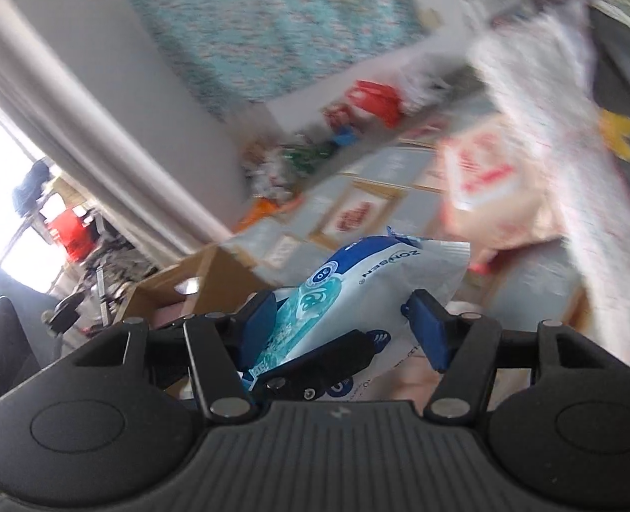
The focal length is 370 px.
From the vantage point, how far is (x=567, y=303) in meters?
0.26

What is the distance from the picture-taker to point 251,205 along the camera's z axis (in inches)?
77.71

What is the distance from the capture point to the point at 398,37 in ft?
4.92

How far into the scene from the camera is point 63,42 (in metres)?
1.22

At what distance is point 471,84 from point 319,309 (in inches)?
65.22

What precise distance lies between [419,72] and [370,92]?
0.26 m

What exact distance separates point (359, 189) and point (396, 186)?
0.08 m

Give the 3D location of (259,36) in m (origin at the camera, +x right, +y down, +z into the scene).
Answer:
(-0.292, -1.067, 1.597)

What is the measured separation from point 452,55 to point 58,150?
77.73 inches

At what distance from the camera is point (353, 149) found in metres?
1.79

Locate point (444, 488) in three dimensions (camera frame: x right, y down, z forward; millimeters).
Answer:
(17, 34, 43)

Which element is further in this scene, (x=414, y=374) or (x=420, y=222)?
(x=420, y=222)

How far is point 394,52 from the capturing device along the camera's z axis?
5.136 ft

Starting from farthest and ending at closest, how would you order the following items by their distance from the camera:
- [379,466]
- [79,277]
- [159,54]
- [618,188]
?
[79,277] > [159,54] > [618,188] > [379,466]

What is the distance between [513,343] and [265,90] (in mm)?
1969

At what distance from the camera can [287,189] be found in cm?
191.2

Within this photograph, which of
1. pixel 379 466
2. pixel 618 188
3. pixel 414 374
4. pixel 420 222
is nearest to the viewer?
pixel 379 466

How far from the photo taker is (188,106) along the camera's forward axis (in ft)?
6.01

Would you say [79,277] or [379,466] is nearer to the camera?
[379,466]

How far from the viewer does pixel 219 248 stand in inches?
21.01

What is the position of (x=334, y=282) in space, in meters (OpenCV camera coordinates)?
(0.007, 0.009, 0.135)

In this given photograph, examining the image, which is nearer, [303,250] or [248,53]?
[303,250]

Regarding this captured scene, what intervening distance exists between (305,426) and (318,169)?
6.214 ft
